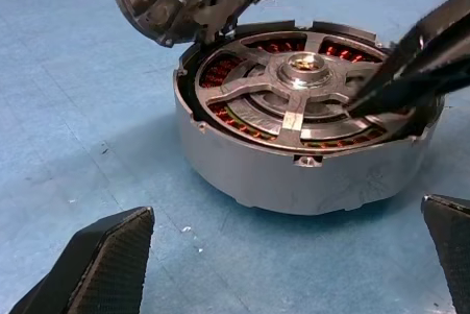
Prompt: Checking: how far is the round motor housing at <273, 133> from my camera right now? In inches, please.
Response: It's about 5 in away.

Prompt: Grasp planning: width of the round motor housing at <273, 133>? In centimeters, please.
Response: It measures about 8 cm.

